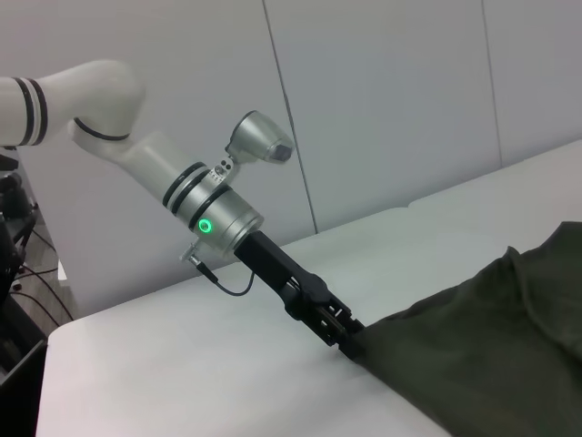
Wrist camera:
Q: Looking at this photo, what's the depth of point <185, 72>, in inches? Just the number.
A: 30.5
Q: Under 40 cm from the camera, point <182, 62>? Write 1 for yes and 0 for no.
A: 0
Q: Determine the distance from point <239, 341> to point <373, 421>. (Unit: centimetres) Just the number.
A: 22.1
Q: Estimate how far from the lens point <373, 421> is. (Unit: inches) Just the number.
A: 17.5
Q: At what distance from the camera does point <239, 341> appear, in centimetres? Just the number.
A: 62.5
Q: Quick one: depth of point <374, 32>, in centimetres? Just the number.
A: 85.8
